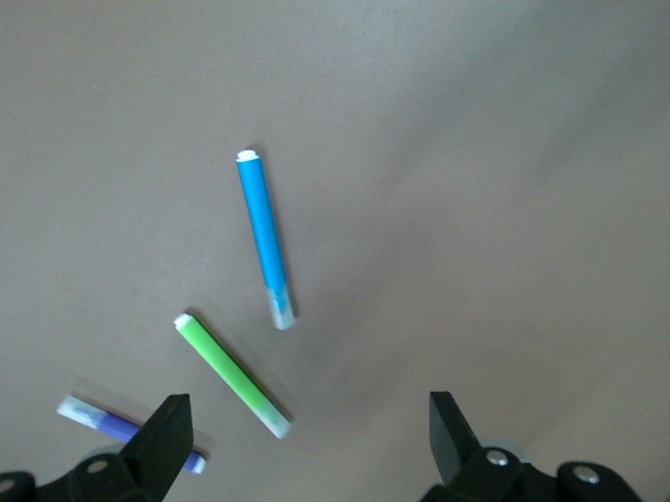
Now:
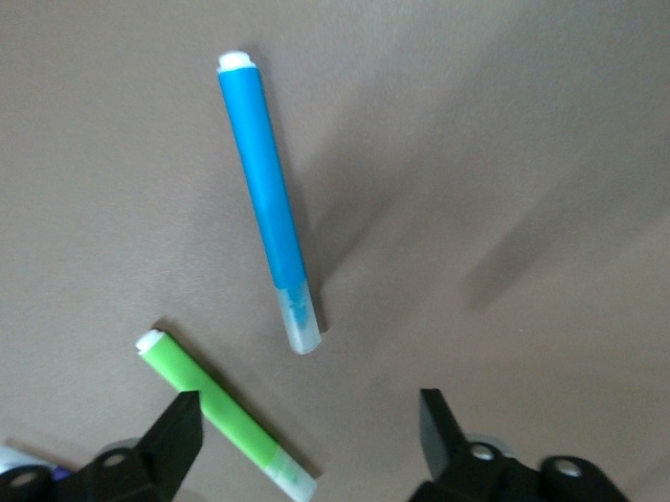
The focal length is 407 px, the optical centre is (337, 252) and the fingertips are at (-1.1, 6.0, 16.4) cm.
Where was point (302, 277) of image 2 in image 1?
[283, 282]
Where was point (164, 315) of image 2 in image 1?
[192, 304]
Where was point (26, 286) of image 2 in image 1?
[100, 283]
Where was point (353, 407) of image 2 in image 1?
[316, 368]
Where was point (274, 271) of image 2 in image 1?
[265, 277]
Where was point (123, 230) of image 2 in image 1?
[168, 249]
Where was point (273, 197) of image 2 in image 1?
[267, 237]
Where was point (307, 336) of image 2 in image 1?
[286, 319]
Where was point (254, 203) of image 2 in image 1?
[256, 240]
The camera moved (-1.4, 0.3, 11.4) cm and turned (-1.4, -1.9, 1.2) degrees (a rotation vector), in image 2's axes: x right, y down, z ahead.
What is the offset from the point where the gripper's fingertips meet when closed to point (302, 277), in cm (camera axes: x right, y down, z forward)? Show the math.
Match in image 1: (283, 282)
Lens distortion: small
Corrected for the turn = (283, 282) rotated by (1.4, 1.9, -1.2) degrees = (297, 273)
Parallax in x = 297 − 302 = -5 px, too small to triangulate
Depth ≈ 18.4 cm
Right of the camera = (x − centre x) × depth / focal length = (302 − 337) × 18.4 / 407 = -1.6 cm
Down from the camera = (y − centre y) × depth / focal length = (277 − 252) × 18.4 / 407 = 1.1 cm
Offset = (right, down, depth) − fingertips = (-1.6, 1.1, 18.4) − (-1.1, 6.0, 16.4) = (-0.5, -4.9, 2.0) cm
Between the fingers? no
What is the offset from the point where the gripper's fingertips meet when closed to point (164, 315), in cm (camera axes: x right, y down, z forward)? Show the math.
Match in image 1: (192, 304)
Lens distortion: small
Corrected for the turn = (192, 304) rotated by (1.4, 1.9, -1.2) degrees = (208, 296)
Parallax in x = 208 − 164 = 44 px
Pixels from centre = 208 − 337 = -129 px
Depth = (focal length × move right − pixels from centre × move ahead) / parallax = (407 × (-1.4) − (-129) × 11.4) / 44 = (-569.8 − (-1470.6)) / 44 = 900.8 / 44 = 20.5 cm
Right of the camera = (x − centre x) × depth / focal length = (164 − 337) × 20.5 / 407 = -8.7 cm
Down from the camera = (y − centre y) × depth / focal length = (315 − 252) × 20.5 / 407 = 3.2 cm
Offset = (right, down, depth) − fingertips = (-8.7, 3.2, 20.5) − (-1.1, 6.0, 16.4) = (-7.6, -2.8, 4.1) cm
Between the fingers? no
